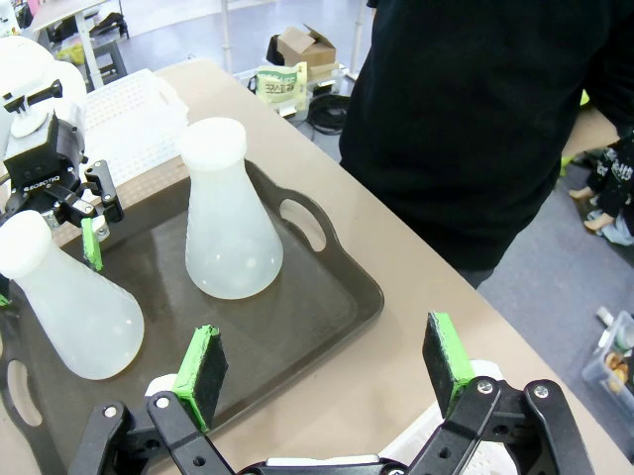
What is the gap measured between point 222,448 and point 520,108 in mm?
453

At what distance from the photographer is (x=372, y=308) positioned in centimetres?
35.1

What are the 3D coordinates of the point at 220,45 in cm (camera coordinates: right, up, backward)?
(-83.3, 172.2, -266.2)

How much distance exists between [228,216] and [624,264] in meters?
2.027

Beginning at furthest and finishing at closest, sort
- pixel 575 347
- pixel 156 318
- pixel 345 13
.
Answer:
pixel 345 13 > pixel 575 347 > pixel 156 318

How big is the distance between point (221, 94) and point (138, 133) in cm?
17.1

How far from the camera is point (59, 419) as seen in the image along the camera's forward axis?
0.878 ft

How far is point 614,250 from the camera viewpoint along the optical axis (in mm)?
1455

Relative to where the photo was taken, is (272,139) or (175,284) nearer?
(175,284)

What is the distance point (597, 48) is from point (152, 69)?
294.9 cm

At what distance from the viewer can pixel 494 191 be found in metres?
0.416

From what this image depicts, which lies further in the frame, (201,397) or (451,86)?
(451,86)

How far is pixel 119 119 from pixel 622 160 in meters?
2.046

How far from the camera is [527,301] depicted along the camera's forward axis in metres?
1.271

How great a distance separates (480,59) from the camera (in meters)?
0.316

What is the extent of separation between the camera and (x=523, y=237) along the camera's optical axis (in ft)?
4.811

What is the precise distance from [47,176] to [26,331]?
0.213 meters

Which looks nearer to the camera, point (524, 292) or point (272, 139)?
point (272, 139)

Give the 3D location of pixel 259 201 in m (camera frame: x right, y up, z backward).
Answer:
(-0.053, 0.041, -0.319)

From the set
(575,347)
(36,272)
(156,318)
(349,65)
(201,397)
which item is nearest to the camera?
(201,397)

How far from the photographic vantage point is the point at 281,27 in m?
2.964

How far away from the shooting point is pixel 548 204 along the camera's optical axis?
5.306ft

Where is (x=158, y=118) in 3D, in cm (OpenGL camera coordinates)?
(-27.9, 22.4, -55.7)
